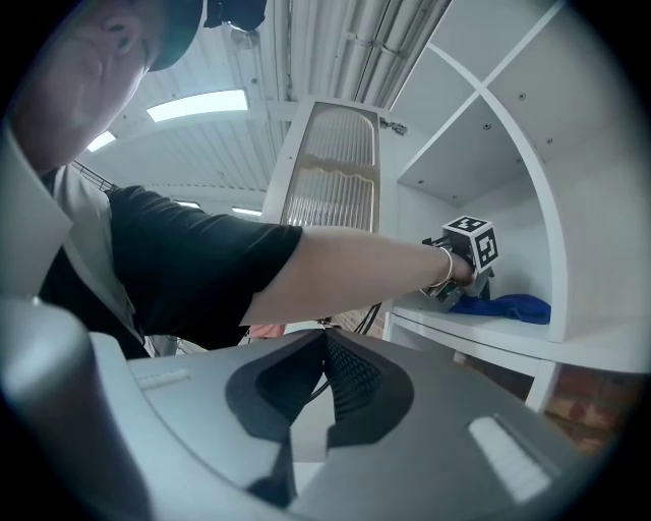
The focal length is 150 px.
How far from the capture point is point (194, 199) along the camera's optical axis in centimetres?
306.7

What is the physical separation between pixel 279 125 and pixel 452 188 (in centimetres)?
193.5

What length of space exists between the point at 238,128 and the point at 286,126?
0.638 metres

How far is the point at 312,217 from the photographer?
323 millimetres

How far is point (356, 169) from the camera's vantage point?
35.2cm

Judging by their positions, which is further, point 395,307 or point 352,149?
point 352,149

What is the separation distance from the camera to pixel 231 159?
202.0 centimetres

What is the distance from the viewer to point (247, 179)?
2.606 m

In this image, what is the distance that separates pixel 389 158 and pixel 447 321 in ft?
1.333

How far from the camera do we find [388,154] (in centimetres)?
36.5

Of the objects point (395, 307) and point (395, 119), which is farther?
point (395, 119)

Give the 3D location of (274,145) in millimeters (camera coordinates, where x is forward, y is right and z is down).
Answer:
(1732, -697, -1492)

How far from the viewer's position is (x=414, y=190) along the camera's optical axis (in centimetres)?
35.7

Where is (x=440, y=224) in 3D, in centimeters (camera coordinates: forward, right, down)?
(35.2, 30.6, -8.7)

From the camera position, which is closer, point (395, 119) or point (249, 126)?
point (395, 119)

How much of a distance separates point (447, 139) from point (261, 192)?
11.287 ft

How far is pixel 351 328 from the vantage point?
1382 mm

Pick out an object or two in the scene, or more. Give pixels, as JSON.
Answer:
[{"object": "shelf", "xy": [478, 331]}]
